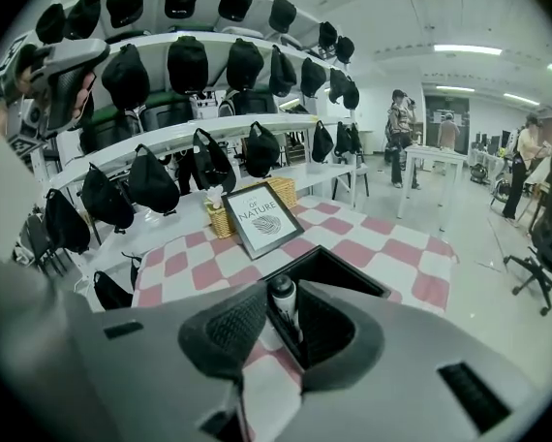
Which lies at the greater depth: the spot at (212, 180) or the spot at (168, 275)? spot at (212, 180)
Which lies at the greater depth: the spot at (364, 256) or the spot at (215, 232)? spot at (215, 232)
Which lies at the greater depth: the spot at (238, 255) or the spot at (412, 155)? spot at (412, 155)
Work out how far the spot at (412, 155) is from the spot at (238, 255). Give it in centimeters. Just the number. 165.4
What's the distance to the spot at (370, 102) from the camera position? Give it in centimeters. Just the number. 264.7
